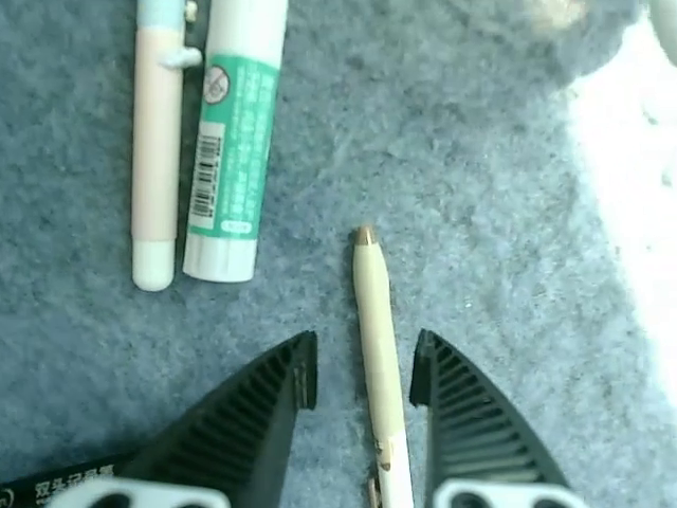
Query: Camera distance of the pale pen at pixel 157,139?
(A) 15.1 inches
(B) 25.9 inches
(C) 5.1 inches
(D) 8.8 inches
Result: C
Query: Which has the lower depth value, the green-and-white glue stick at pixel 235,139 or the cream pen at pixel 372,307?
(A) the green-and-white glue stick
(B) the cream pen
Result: A
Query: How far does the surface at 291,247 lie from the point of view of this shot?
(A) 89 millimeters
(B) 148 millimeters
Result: B
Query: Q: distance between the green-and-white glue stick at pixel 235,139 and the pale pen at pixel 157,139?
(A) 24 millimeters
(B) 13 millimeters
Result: A
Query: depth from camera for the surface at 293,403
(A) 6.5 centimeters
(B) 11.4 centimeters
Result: B
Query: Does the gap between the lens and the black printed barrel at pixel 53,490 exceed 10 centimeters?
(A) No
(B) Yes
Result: B
